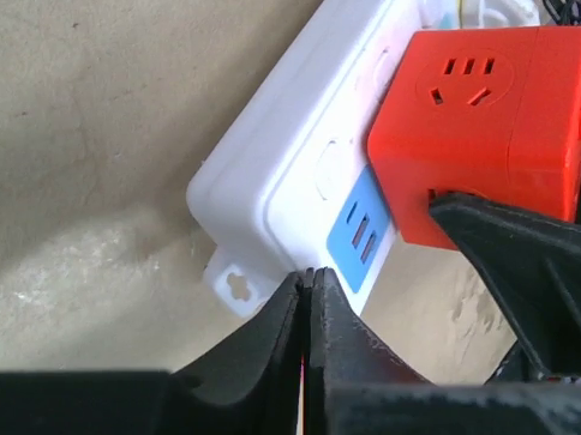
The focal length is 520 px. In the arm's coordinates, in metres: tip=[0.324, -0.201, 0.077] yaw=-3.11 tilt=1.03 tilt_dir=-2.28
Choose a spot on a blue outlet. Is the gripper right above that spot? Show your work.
Blue outlet: at (363, 222)
Spot straight below the gripper: (185, 236)
Gap right in the image ~ 0.027 m
Gap up in the image ~ 0.010 m
Image right, in the arm's axes = (cos(yaw), sin(yaw)) = (cos(-3.11), sin(-3.11)) = (-1.000, -0.032)
Image up, in the arm's axes = (-sin(yaw), cos(yaw)) = (0.032, -1.000)
Move = gap right * image right + gap up * image up = 0.027 * (-1.000, -0.032) + 0.010 * (0.032, -1.000) = (-0.027, -0.011) m
Target = tip + move = (0.324, -0.201) + (-0.027, -0.011) = (0.297, -0.212) m
Length of the move = sqrt((-0.027)**2 + (-0.011)**2) = 0.029 m
Lined up (within 0.02 m)? 0.029 >= 0.02, so no
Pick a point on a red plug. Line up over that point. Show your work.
Red plug: at (483, 121)
Spot straight below the gripper: (185, 236)
Gap right in the image ~ 0.038 m
Gap up in the image ~ 0.044 m
Image right, in the arm's axes = (cos(yaw), sin(yaw)) = (cos(-3.11), sin(-3.11)) = (-1.000, -0.032)
Image up, in the arm's axes = (-sin(yaw), cos(yaw)) = (0.032, -1.000)
Move = gap right * image right + gap up * image up = 0.038 * (-1.000, -0.032) + 0.044 * (0.032, -1.000) = (-0.037, -0.045) m
Target = tip + move = (0.324, -0.201) + (-0.037, -0.045) = (0.287, -0.246) m
Length of the move = sqrt((-0.037)**2 + (-0.045)**2) = 0.058 m
Lined up already (within 0.02 m)? 0.058 >= 0.02, so no
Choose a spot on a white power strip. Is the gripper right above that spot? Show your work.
White power strip: at (285, 195)
Spot straight below the gripper: (185, 236)
Gap right in the image ~ -0.008 m (as if seen from straight overhead; perspective puts the point's pixel right of the landing spot)
Gap up in the image ~ 0.023 m
Image right, in the arm's axes = (cos(yaw), sin(yaw)) = (cos(-3.11), sin(-3.11)) = (-1.000, -0.032)
Image up, in the arm's axes = (-sin(yaw), cos(yaw)) = (0.032, -1.000)
Move = gap right * image right + gap up * image up = -0.008 * (-1.000, -0.032) + 0.023 * (0.032, -1.000) = (0.009, -0.023) m
Target = tip + move = (0.324, -0.201) + (0.009, -0.023) = (0.333, -0.224) m
Length of the move = sqrt(0.009**2 + (-0.023)**2) = 0.025 m
Lined up (within 0.02 m)? 0.025 >= 0.02, so no
